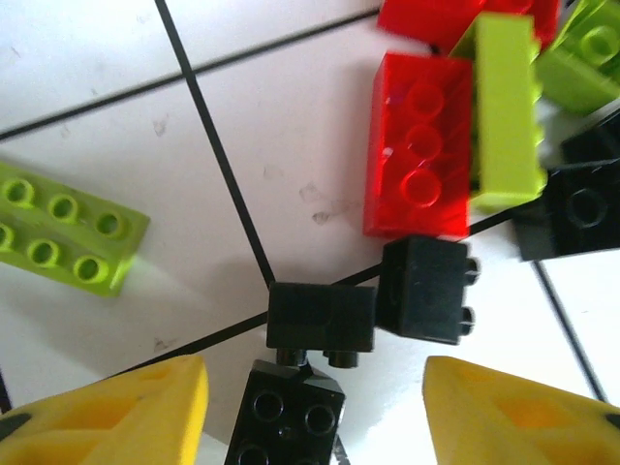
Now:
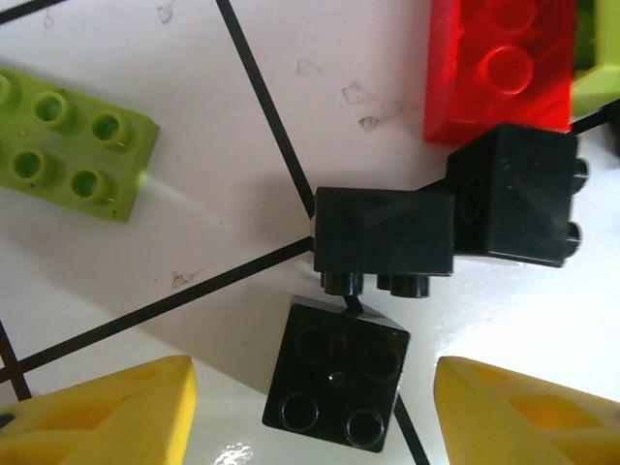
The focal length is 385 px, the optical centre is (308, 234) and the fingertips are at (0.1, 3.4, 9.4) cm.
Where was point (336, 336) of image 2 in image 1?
[285, 397]
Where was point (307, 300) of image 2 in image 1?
[265, 365]
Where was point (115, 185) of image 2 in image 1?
[112, 268]
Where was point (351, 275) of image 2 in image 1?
[296, 351]
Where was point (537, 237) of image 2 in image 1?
[438, 322]
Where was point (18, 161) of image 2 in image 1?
[34, 249]
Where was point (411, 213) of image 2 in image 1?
[342, 304]
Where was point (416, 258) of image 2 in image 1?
[345, 339]
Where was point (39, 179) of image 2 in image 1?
[50, 265]
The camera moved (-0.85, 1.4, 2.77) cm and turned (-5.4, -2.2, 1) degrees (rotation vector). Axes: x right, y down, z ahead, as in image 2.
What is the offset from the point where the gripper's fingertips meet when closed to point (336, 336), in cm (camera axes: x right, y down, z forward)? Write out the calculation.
Same point in image 1: (285, 397)
Lens distortion: small
Without the rotation = (285, 397) rotated by (5.4, 2.2, -1) degrees = (303, 356)
Parallax in x = 303 - 336 = -33 px
Pixels from centre = 303 - 308 = -5 px
Depth = (focal length * move right - pixels from centre * move ahead) / parallax = (385 * (-0.85) - (-5) * 2.77) / (-33) = (-327.25 - (-13.85)) / (-33) = -313.4 / (-33) = 9.5 cm
Right of the camera = (x - centre x) * depth / focal length = (336 - 308) * 9.5 / 385 = 0.7 cm
Down from the camera = (y - centre y) * depth / focal length = (336 - 234) * 9.5 / 385 = 2.5 cm
From the fingertips = (right, down, depth) - fingertips = (0.7, 2.5, 9.5) - (0.1, 3.4, 9.4) = (0.6, -0.9, 0.1) cm
Between the fingers? maybe
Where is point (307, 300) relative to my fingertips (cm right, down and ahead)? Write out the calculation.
Same point in image 1: (265, 365)
Lens distortion: small
Without the rotation = (265, 365) rotated by (5.4, 2.2, -1) degrees = (283, 326)
Parallax in y = 326 - 300 = 26 px
Pixels from centre = 326 - 234 = 92 px
Depth = (focal length * move down - pixels from centre * move ahead) / parallax = (385 * 1.4 - 92 * 2.77) / 26 = (539 - 254.84) / 26 = 284.16 / 26 = 10.9 cm
Right of the camera = (x - centre x) * depth / focal length = (307 - 308) * 10.9 / 385 = 0.0 cm
Down from the camera = (y - centre y) * depth / focal length = (300 - 234) * 10.9 / 385 = 1.9 cm
From the fingertips = (right, down, depth) - fingertips = (0.0, 1.9, 10.9) - (0.1, 3.4, 9.4) = (-0.1, -1.5, 1.5) cm
Between the fingers? no
